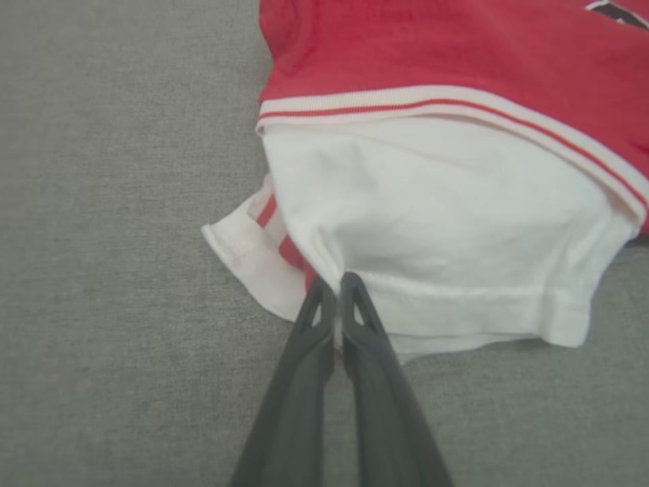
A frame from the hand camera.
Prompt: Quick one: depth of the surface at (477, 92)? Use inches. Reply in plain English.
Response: Looking through the camera, the surface at (477, 92) is about 4.8 in away.

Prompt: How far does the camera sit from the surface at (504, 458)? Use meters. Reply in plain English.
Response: The camera is separated from the surface at (504, 458) by 0.110 m.

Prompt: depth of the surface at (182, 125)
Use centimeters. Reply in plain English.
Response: The surface at (182, 125) lies at roughly 16.2 cm from the camera.

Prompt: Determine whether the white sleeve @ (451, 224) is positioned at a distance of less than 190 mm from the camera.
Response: yep

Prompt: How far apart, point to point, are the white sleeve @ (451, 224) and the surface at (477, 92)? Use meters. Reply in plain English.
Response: In the real scene, the white sleeve @ (451, 224) and the surface at (477, 92) are separated by 0.059 m, point to point.

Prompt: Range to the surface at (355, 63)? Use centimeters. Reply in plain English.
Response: The estimated depth of the surface at (355, 63) from the camera is 13.6 cm.

